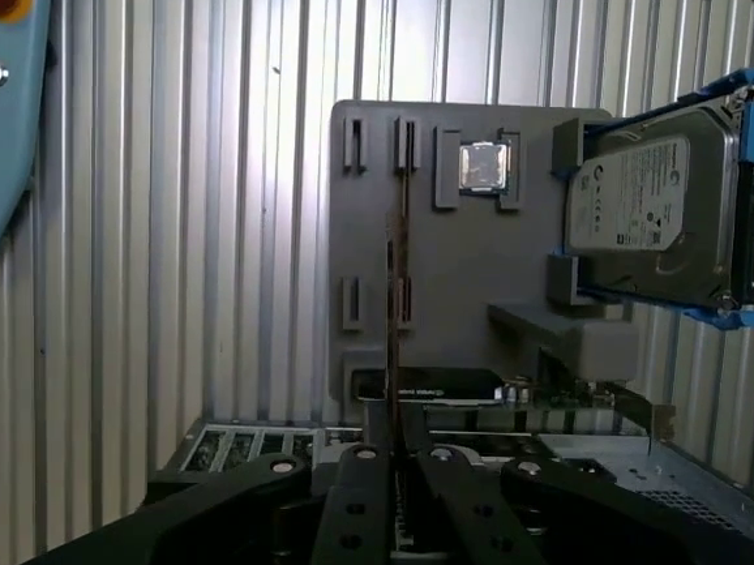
Input: If sunlight bounced off a mirror at the square silver chip at pixel (485, 159) and landed on the hard drive, which way in the frame would the reflected light travel, left or right?
Output: right
Input: Of the square silver chip at pixel (485, 159) and the hard drive, how many sit further right in the photo than the hard drive: none or one?
Output: none
